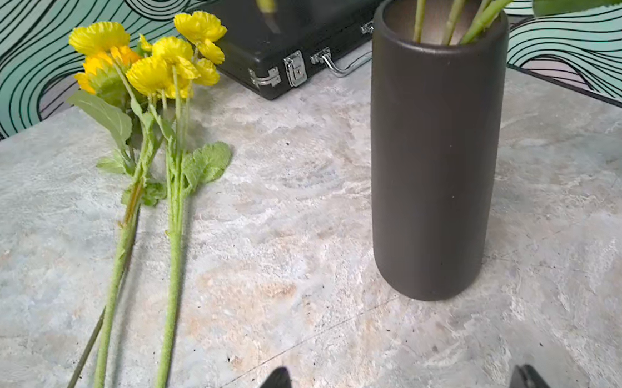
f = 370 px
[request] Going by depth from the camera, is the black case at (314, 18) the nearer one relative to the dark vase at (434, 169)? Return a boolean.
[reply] false
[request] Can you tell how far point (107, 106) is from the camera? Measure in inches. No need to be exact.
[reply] The camera is 20 in from point (107, 106).
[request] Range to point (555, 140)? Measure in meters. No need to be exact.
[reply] 0.41 m from the camera.
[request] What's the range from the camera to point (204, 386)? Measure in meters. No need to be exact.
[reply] That's 0.31 m.
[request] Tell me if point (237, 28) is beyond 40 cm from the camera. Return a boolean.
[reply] true
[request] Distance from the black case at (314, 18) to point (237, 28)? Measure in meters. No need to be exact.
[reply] approx 0.11 m
